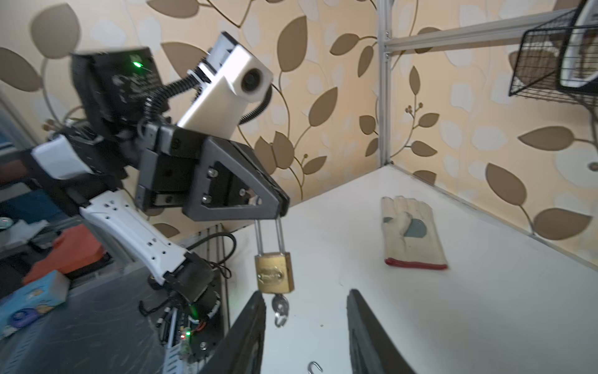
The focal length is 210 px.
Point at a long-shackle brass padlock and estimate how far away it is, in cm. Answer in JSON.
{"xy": [272, 264], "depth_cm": 15.4}
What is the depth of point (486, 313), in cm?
38.9
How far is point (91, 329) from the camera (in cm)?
51.6
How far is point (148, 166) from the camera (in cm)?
15.3
